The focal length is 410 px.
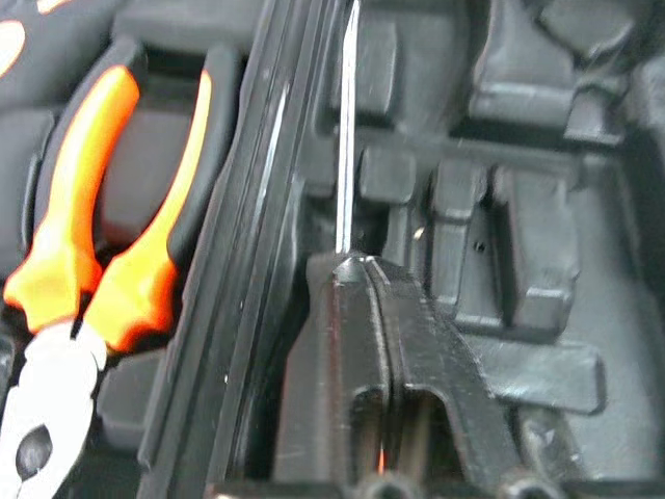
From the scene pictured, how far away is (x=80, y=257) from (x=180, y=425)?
0.054 metres

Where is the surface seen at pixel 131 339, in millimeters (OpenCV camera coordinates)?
(-52, 23, 105)

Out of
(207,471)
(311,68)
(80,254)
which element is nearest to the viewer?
(207,471)

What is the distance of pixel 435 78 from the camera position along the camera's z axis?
0.489 feet

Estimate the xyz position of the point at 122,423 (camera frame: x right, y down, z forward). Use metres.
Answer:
(-0.050, 0.041, 0.097)

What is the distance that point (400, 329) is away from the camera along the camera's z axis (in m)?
0.083

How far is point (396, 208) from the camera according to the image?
0.402 feet

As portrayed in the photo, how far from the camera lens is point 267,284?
0.108m

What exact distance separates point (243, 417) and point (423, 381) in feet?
0.176

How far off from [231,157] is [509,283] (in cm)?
8.8

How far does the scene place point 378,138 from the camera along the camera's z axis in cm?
14.2

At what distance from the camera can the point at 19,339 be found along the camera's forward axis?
0.106m

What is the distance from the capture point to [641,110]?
0.450 ft

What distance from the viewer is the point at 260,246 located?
11.0 cm

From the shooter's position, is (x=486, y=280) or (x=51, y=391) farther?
(x=486, y=280)

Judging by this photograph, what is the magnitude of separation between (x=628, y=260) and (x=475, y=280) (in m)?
0.058

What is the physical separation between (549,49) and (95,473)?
7.47 inches

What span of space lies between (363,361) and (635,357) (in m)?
0.102

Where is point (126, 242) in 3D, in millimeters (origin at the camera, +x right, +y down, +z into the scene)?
(-61, -2, 122)

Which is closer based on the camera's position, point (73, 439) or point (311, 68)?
point (73, 439)

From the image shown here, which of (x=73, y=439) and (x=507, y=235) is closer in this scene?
(x=73, y=439)

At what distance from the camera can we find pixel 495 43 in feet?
0.475

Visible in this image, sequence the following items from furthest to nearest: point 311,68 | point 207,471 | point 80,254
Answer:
point 311,68 → point 80,254 → point 207,471
